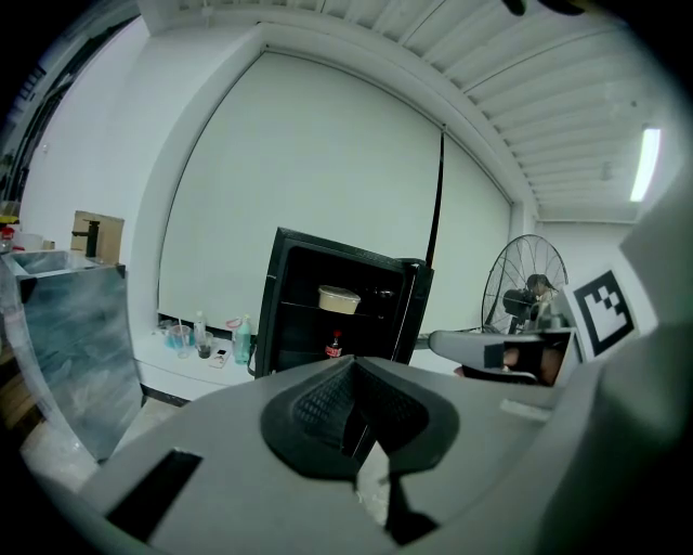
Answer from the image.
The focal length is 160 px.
Judging from the image, how far is pixel <402, 222> from pixel <347, 191> (centimetres)? Number only.
44.1
Camera-wise, pixel <217, 352> or pixel <474, 181>, which is closer?
pixel <217, 352>
Which one is closer to the lens, pixel <347, 191> or pixel <402, 222>, in this image?
pixel <347, 191>
Pixel <364, 221> or pixel <488, 230>, which one's closer?
pixel <364, 221>
How far away from the viewer does pixel <394, 235> sit (centimetres)? Number only.
107.7
How much is the distance from pixel <474, 181> to pixel <394, 235> (centimetres)? Number only.
136.6
Straight-line distance, pixel <364, 221> to pixel <488, 230> (centimetres)? Number only.
163.7
